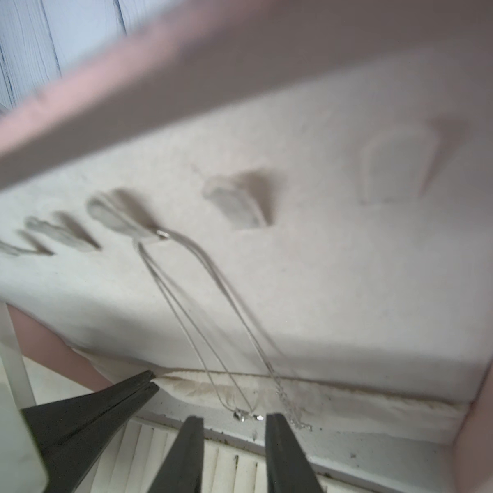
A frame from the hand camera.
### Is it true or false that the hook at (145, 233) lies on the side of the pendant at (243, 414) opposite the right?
true

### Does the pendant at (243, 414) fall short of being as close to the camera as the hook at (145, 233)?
yes

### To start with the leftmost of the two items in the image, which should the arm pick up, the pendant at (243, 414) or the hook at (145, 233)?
the hook

